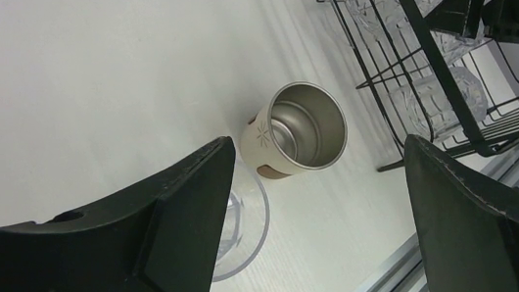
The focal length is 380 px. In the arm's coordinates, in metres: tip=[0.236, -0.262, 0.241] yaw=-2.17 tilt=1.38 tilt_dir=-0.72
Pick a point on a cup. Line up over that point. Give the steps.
Cup: pixel (296, 135)
Where the gripper would land: (181, 223)
Gap right in the image: about 0.091 m
Gap up in the image: about 0.088 m
Image right, in the arm's axes = (cos(yaw), sin(yaw)) = (cos(-2.17), sin(-2.17)) = (-0.564, -0.826)
Image up, in the arm's axes = (-sin(yaw), cos(yaw)) = (0.826, -0.564)
Move = gap right * image right + gap up * image up = 0.091 * (-0.564, -0.826) + 0.088 * (0.826, -0.564) = (0.021, -0.125) m
New position = tip + move = (0.236, -0.262) + (0.021, -0.125) = (0.257, -0.387) m
Length of the move = sqrt(0.021^2 + (-0.125)^2) = 0.127 m
Lined up to begin with (within 0.02 m)? 0.127 >= 0.02, so no
